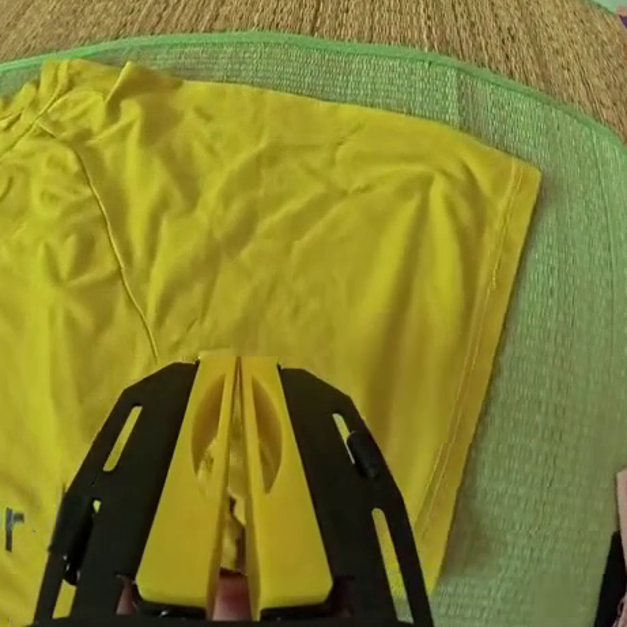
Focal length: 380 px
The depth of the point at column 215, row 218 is 10.1 in.
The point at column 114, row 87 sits 11.1 in from the camera.
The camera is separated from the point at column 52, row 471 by 8.2 in.
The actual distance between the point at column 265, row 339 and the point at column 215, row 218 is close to 3.7 in.
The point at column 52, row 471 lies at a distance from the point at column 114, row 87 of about 12.9 in.
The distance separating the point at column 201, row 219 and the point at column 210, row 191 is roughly 0.9 in.
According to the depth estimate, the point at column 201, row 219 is 10.1 in from the camera.
